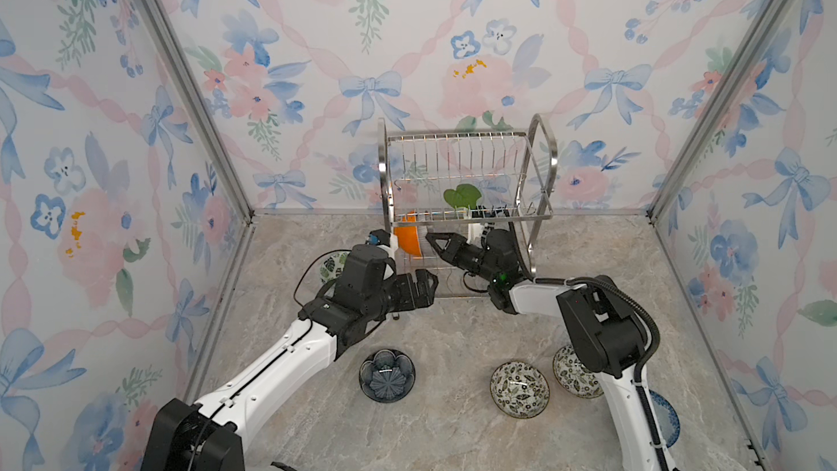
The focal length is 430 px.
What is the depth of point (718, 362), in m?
0.997
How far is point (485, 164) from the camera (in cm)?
114.6
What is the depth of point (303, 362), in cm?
52.5
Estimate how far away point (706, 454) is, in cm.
82.9
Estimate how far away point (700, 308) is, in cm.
108.1
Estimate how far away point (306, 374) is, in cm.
53.6
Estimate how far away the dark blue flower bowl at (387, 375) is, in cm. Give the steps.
True size ~ 11.1 cm
Edge pixels: (387, 347), (387, 403)
Apparent size = 403 - 347 = 56 px
Depth = focal length * true size / apparent size = 430 * 11.1 / 56 = 85.2 cm
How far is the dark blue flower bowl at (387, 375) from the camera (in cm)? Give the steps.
True size ~ 11.4 cm
Edge pixels: (359, 375), (415, 375)
Apparent size = 415 - 359 = 56 px
Depth = focal length * true size / apparent size = 430 * 11.4 / 56 = 87.5 cm
